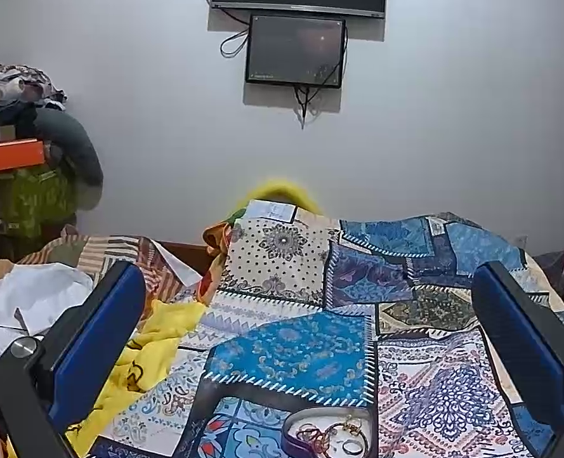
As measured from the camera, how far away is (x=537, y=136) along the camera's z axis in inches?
62.40

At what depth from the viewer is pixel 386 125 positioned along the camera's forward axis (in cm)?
161.5

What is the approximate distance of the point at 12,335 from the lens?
64.6 centimetres

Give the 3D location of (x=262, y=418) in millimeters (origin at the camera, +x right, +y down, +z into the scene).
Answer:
(-26, 230, 432)

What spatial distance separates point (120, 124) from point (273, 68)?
0.776m

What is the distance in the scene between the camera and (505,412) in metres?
0.365

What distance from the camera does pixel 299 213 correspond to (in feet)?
3.441

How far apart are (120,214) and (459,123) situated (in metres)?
1.674

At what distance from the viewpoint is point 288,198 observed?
1732 mm

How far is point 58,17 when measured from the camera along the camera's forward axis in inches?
59.25

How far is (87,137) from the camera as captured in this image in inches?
61.46

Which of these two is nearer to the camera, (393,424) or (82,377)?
(82,377)

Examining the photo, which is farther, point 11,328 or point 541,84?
point 541,84

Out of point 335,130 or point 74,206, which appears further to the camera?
point 74,206

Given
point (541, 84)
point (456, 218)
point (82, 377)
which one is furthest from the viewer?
point (541, 84)

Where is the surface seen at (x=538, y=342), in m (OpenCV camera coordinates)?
(0.061, 0.031, 0.078)

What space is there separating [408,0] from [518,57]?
611 mm

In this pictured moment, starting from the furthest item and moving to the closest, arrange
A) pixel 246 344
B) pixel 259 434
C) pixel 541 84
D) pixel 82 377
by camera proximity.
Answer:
1. pixel 541 84
2. pixel 246 344
3. pixel 259 434
4. pixel 82 377

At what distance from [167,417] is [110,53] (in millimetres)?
1658

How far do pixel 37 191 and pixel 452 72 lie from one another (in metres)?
1.880

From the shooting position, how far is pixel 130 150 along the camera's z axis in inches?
67.47

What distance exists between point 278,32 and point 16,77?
3.955 feet

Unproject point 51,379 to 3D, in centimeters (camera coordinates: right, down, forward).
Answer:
(-5.2, 3.7, 7.4)
